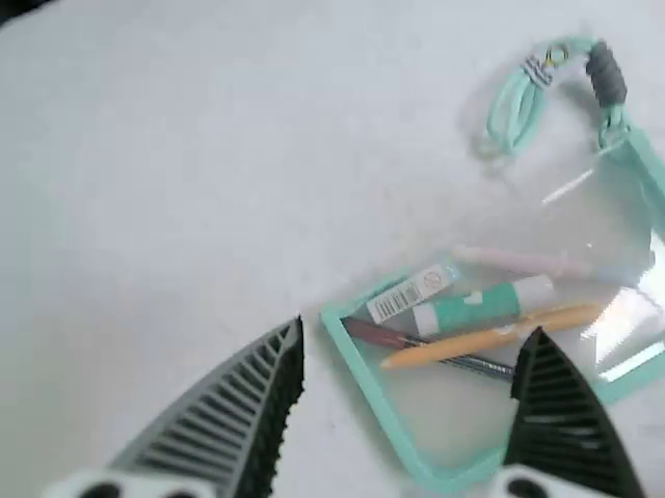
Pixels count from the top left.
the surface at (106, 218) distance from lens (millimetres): 338
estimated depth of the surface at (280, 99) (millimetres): 328
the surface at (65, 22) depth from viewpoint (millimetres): 359
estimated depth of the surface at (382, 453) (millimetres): 289
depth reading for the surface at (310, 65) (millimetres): 327
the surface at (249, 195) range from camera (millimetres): 323
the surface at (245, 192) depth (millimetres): 324
